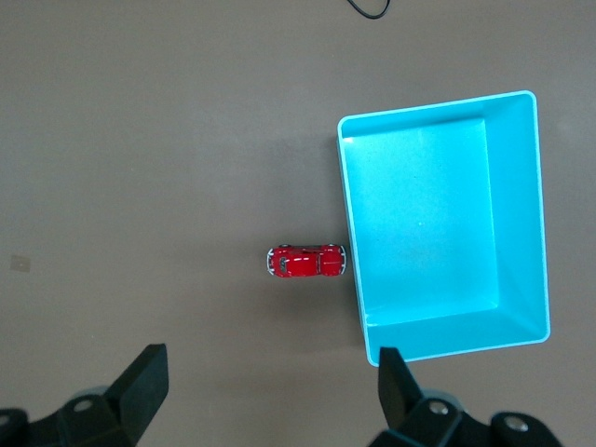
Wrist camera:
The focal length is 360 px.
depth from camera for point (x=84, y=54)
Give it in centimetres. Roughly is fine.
52cm

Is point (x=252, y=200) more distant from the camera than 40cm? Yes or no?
yes

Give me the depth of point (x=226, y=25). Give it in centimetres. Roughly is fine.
51cm

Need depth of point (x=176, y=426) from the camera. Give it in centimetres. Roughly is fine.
58cm

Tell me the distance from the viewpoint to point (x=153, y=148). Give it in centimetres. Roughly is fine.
53cm

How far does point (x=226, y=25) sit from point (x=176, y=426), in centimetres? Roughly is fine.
62cm

